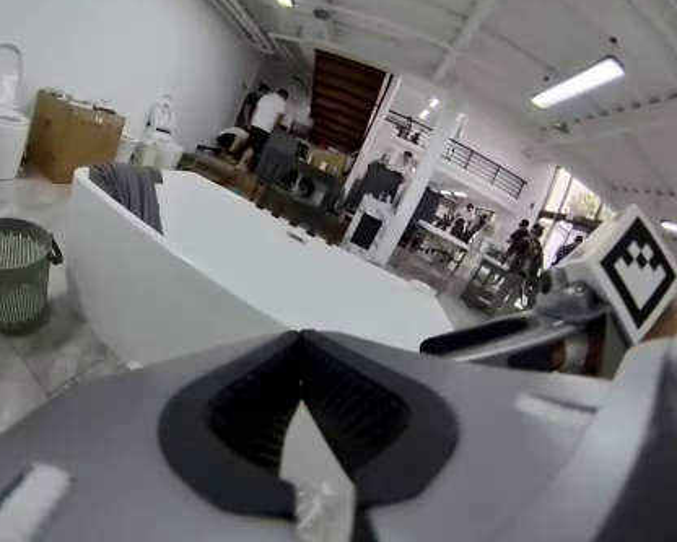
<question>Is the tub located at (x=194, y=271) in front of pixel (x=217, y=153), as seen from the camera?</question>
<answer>yes</answer>
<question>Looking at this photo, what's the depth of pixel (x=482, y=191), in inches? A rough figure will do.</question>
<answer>~289 inches</answer>
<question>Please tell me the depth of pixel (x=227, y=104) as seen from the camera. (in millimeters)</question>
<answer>~3455 millimeters</answer>
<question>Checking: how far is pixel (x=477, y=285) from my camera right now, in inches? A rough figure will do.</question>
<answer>~141 inches</answer>
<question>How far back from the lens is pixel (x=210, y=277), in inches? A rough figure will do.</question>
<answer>~20 inches</answer>
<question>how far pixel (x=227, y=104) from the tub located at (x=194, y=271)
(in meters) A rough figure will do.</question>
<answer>~4.52 meters</answer>
